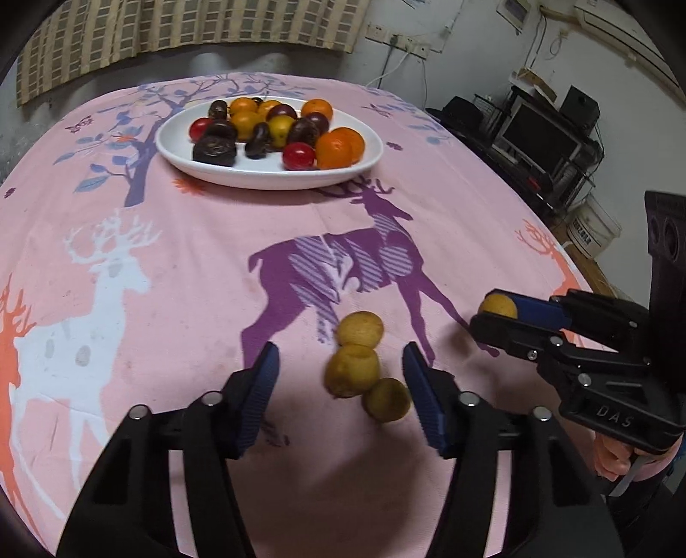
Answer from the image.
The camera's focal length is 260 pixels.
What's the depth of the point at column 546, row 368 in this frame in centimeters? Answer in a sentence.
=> The depth of the point at column 546, row 368 is 8.8 cm.
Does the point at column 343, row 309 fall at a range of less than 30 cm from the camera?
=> yes
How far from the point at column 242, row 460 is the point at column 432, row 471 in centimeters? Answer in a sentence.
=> The vector from the point at column 432, row 471 to the point at column 242, row 460 has a length of 10.0 cm.
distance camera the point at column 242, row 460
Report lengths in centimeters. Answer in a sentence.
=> Along the camera's viewing axis, the point at column 242, row 460 is 9.8 cm out.
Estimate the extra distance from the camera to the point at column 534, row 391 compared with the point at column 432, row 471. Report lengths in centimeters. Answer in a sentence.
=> The front-to-back separation from the point at column 432, row 471 back to the point at column 534, row 391 is 4.5 cm.
